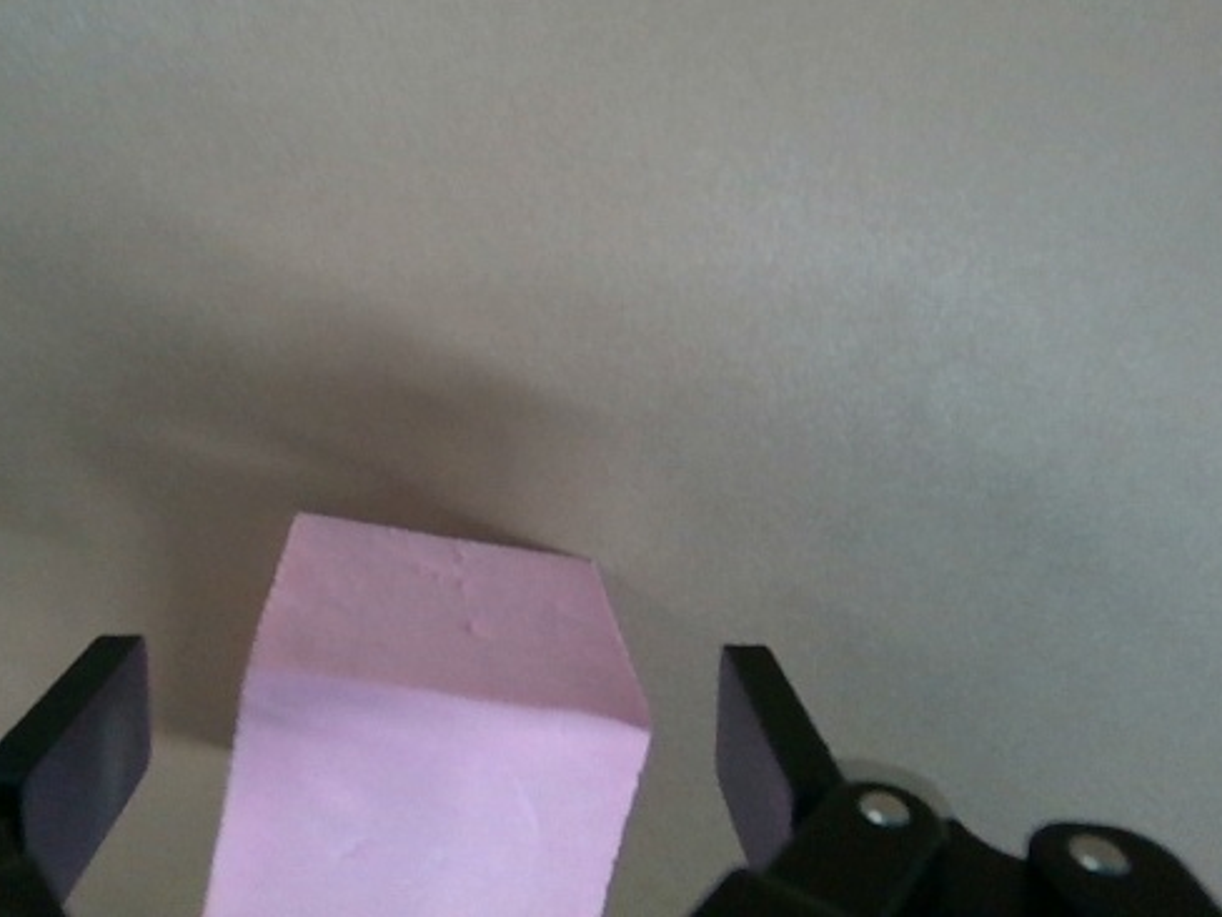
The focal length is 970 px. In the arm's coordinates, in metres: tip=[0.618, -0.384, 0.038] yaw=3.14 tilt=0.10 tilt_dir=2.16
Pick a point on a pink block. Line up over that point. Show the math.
Pink block: pixel (441, 747)
Where the gripper would land: (435, 693)
Offset right in the picture ≈ 0.001 m
Offset up in the picture ≈ 0.000 m
Picture right, in the arm's axes = (cos(yaw), sin(yaw)) = (cos(3.14), sin(3.14)) = (-1.000, 0.002)
Picture up, in the arm's axes = (-sin(yaw), cos(yaw)) = (-0.002, -1.000)
Move = offset right * picture right + offset up * picture up = 0.001 * (-1.000, 0.002) + 0.000 * (-0.002, -1.000) = (-0.001, 0.000) m
Target = tip + move = (0.618, -0.384) + (-0.001, 0.000) = (0.617, -0.384) m
Length of the move = sqrt((-0.001)^2 + 0.000^2) = 0.001 m
Lined up to begin with (within 0.02 m)? 0.001 < 0.02, so yes
